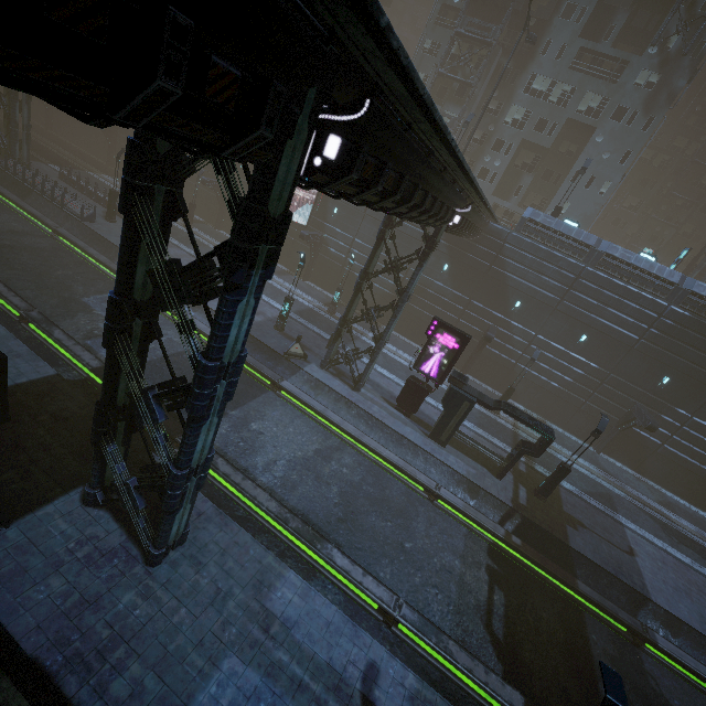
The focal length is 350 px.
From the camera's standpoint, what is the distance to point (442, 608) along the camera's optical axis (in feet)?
42.5

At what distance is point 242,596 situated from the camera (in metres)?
9.67

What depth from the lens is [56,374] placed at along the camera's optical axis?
1347 cm

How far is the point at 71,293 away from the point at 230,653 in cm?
2030

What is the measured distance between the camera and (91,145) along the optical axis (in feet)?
145

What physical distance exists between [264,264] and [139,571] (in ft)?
28.8

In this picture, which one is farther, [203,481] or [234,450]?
[234,450]

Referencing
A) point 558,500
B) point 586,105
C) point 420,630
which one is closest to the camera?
point 420,630

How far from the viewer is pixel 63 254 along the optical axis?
23.3 m

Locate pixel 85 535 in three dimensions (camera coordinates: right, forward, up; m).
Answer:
(-7.12, 9.39, -4.86)

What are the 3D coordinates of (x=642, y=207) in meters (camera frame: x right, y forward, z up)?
(43.25, 52.72, 21.66)

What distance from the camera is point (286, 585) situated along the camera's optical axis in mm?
10375

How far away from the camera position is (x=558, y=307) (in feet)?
90.6

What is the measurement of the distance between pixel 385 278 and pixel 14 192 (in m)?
30.4

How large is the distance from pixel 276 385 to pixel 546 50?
42495 millimetres

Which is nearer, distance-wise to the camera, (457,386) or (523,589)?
(523,589)

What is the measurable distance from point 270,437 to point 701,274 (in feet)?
176

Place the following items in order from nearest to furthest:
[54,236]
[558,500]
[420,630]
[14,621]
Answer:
[14,621]
[420,630]
[558,500]
[54,236]

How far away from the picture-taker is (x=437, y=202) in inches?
480

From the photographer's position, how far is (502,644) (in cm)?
1270

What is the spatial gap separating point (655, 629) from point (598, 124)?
4114cm

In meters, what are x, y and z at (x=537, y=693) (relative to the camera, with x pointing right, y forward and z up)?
(6.15, 11.76, -11.34)

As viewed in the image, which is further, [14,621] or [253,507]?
[253,507]
